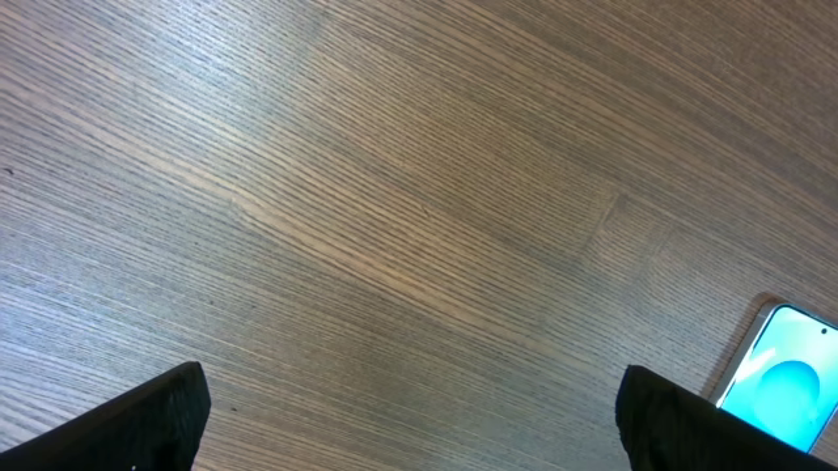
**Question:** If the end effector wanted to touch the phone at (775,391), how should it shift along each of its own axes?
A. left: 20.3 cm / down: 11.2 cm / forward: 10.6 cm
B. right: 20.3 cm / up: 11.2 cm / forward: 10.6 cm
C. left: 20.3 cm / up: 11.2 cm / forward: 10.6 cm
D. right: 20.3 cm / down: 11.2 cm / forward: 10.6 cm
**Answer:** D. right: 20.3 cm / down: 11.2 cm / forward: 10.6 cm

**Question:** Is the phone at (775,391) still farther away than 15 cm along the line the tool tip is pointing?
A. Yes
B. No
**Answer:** B. No

